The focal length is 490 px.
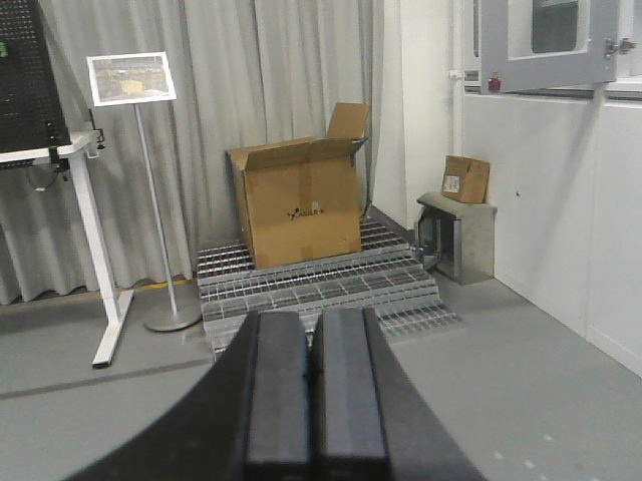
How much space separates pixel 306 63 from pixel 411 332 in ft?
4.73

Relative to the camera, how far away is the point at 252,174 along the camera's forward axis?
2.00 m

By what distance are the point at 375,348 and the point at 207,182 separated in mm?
2574

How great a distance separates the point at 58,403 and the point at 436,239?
1.75 m

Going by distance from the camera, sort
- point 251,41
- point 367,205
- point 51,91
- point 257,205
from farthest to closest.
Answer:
point 367,205, point 251,41, point 257,205, point 51,91

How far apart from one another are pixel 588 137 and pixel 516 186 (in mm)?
466

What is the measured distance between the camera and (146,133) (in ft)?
7.81

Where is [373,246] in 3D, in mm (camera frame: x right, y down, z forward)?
(301, 130, 2312)

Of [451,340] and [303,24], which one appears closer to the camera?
[451,340]

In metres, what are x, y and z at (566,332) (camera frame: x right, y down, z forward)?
(0.959, 0.426, 1.861)

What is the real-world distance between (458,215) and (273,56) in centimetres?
120.4

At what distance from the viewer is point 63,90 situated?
2.08 m

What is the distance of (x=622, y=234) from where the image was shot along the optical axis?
156.9 centimetres

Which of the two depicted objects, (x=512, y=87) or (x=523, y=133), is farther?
(x=523, y=133)

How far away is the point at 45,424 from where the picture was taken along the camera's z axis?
1.61 metres

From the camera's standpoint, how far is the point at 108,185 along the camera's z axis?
95.72 inches

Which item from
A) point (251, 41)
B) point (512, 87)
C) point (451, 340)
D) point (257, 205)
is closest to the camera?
point (512, 87)

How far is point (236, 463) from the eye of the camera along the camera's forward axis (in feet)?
0.23

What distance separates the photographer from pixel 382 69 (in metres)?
2.60

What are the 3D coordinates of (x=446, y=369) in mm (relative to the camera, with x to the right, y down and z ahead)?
(472, 520, 1707)

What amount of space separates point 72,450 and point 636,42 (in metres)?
2.13

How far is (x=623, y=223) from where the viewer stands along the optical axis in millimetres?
1557

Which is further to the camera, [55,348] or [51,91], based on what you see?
[55,348]
